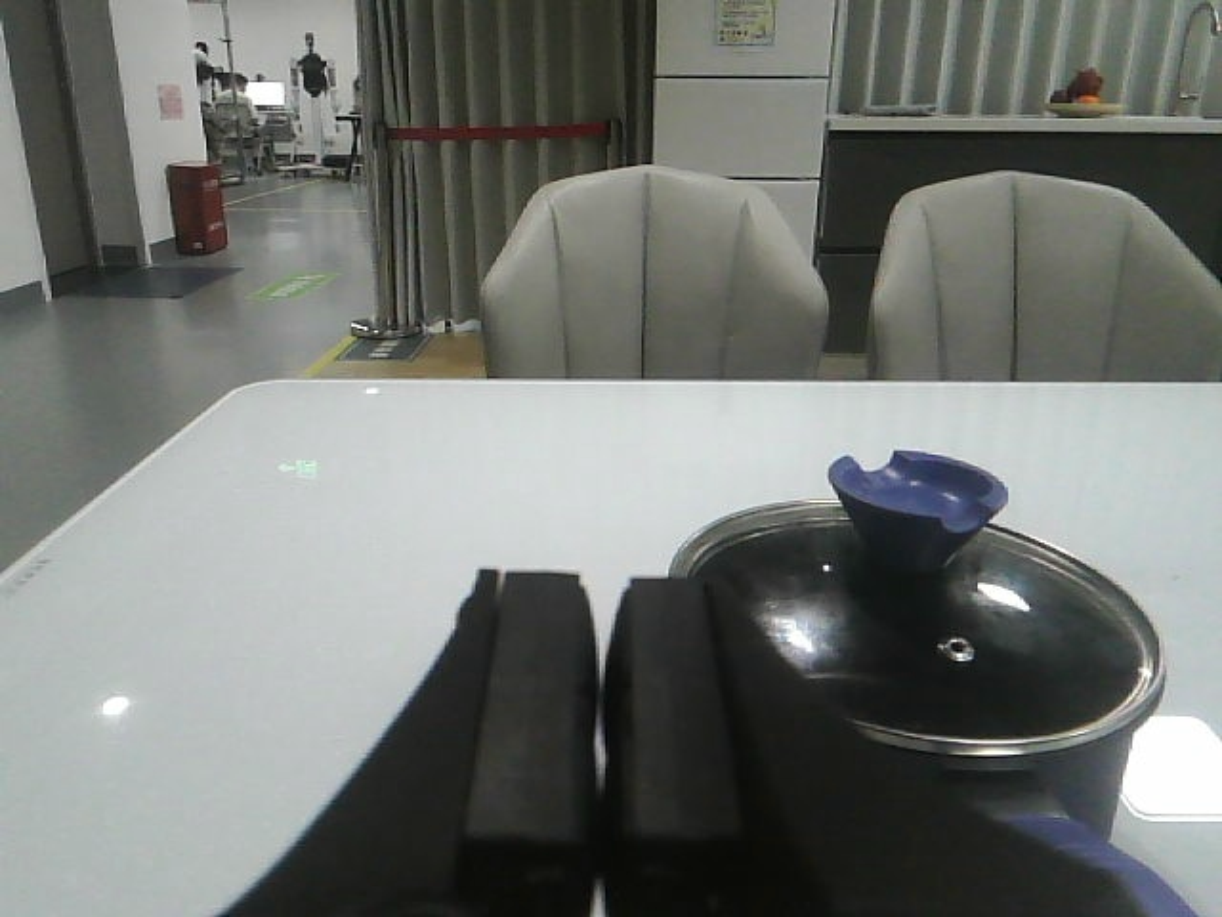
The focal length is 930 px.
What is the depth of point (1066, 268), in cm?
130.7
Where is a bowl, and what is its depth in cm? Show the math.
Location: (919, 507)
Endpoints: (846, 511), (995, 511)
Apparent size = 995 - 846 = 149 px
True size: about 4.9 cm
Distance from the camera = focal length * true size / apparent size = 930 * 4.9 / 149 = 30.6 cm
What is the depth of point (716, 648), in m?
0.10
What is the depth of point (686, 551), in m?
0.39
